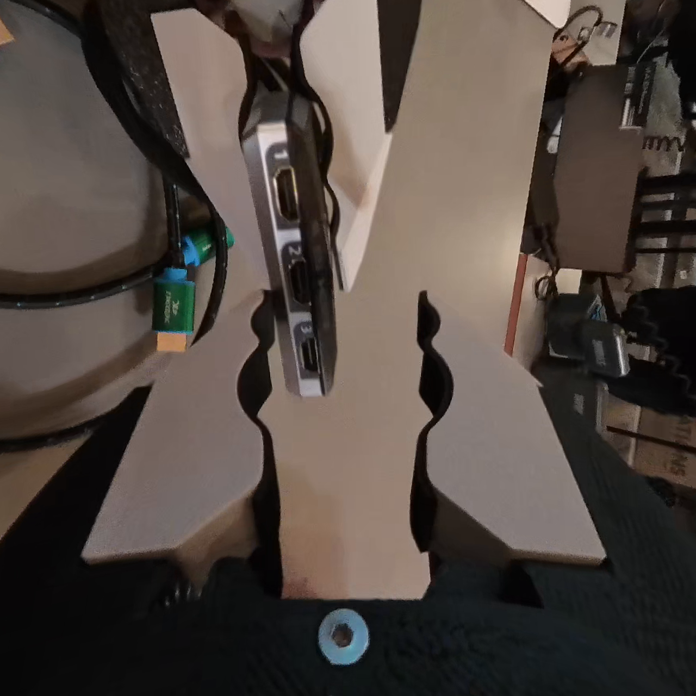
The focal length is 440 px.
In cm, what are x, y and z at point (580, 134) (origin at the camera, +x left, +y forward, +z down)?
(-29.1, 53.7, -26.7)

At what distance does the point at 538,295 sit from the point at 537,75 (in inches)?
9.25

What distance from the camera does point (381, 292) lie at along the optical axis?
34.3 centimetres

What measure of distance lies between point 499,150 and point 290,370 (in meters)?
0.38

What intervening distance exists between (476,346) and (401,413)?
0.28 meters

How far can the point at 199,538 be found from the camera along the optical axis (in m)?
0.07

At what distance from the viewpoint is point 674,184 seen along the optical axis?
170.4 centimetres

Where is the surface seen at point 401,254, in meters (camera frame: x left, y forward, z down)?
(-0.043, 0.351, -0.076)

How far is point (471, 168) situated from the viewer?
39.7cm

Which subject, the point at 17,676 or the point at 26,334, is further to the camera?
the point at 26,334

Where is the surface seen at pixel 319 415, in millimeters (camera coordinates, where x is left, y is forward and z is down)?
(20, 317, 48)

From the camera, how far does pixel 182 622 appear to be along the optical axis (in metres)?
0.05

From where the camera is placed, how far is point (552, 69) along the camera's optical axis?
0.54 metres

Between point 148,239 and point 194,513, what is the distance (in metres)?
0.19

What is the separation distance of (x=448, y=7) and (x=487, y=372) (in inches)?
15.00

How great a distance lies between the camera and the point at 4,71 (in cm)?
17.6

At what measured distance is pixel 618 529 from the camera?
2.61 inches

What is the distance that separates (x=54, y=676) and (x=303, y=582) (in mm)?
310

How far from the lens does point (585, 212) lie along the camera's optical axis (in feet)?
1.75
